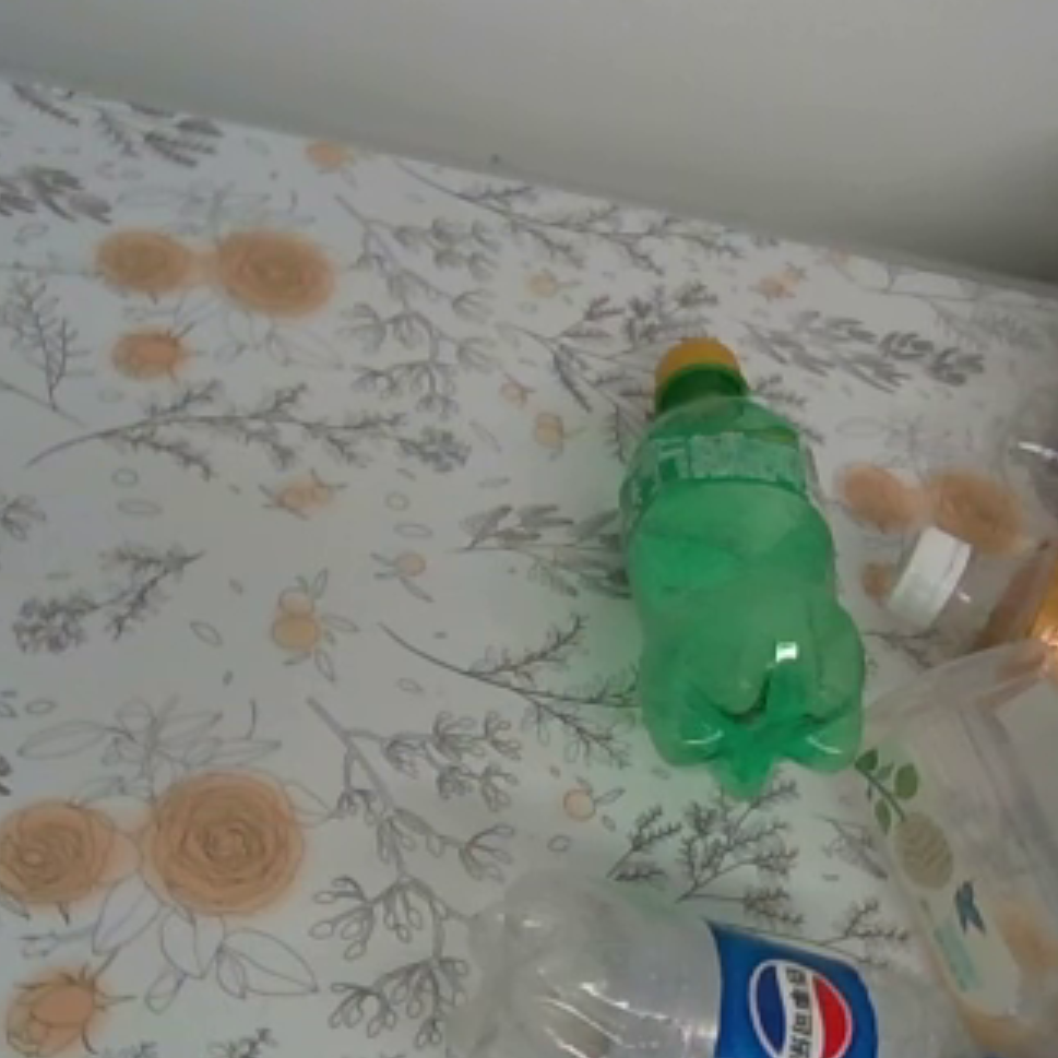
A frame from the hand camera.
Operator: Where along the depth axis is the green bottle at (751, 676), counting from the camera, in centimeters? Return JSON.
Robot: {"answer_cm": 33.2}
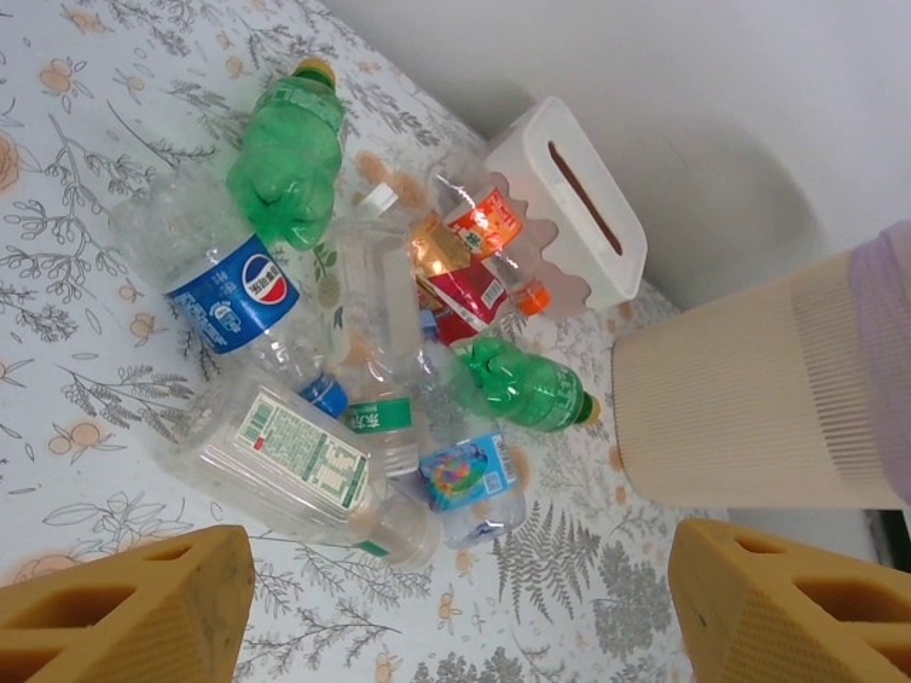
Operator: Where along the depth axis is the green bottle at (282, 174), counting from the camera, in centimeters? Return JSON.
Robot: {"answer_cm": 30.9}
